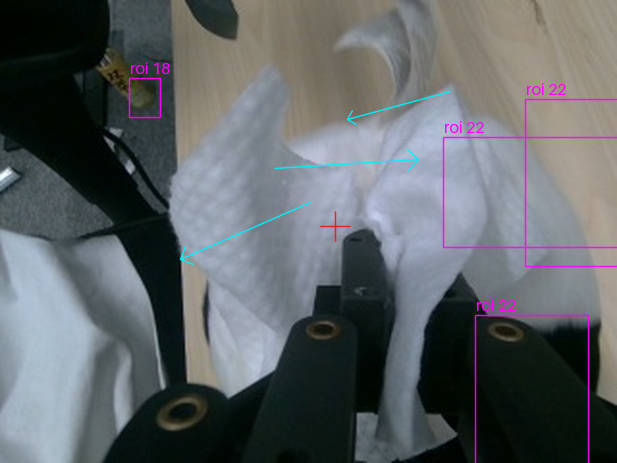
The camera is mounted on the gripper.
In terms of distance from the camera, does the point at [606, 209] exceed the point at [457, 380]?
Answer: Yes
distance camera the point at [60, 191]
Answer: 114.9 cm
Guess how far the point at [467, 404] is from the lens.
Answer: 6.5 cm
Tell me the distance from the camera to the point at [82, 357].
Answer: 28.4 cm
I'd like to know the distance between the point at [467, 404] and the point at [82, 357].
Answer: 28.4 cm
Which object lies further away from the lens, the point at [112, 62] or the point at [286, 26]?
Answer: The point at [112, 62]
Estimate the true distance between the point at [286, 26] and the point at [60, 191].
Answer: 104.6 cm
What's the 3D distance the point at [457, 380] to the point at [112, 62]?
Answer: 119.7 cm
